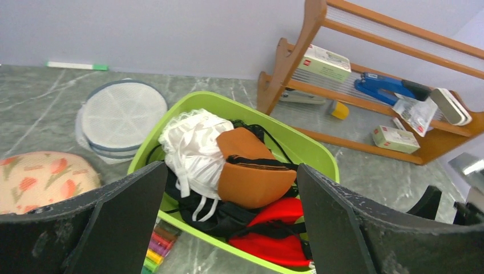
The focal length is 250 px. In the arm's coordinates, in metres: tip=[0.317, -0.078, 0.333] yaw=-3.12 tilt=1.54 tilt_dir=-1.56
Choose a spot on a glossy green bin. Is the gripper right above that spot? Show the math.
Glossy green bin: at (306, 151)
Going straight down, the gripper lands at: (185, 266)
Offset right in the image: about 0.225 m
Offset up in the image: about 0.230 m
Image right, in the arm's axes = (cos(yaw), sin(yaw)) = (cos(-3.12), sin(-3.12)) = (-1.000, -0.022)
Image up, in the arm's axes = (-sin(yaw), cos(yaw)) = (0.022, -1.000)
Move = offset right * image right + offset up * image up = 0.225 * (-1.000, -0.022) + 0.230 * (0.022, -1.000) = (-0.220, -0.235) m
Target = tip + move = (0.317, -0.078) + (-0.220, -0.235) = (0.097, -0.313) m
Distance to move = sqrt((-0.220)^2 + (-0.235)^2) = 0.322 m
Lined up (within 0.02 m)? 0.322 >= 0.02, so no
